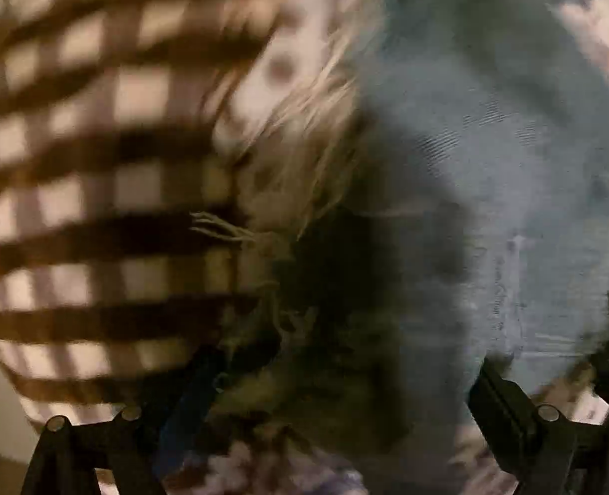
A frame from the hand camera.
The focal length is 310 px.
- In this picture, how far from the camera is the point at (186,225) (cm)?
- Somewhere near 12.7 cm.
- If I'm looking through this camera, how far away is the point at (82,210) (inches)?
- The depth is 4.5 in.
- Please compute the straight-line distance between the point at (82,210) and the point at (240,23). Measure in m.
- Looks like 0.113 m.
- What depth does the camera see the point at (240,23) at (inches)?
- Looks like 4.5 in.
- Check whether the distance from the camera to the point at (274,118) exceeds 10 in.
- No.
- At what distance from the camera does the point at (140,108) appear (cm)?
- Roughly 11.2 cm.
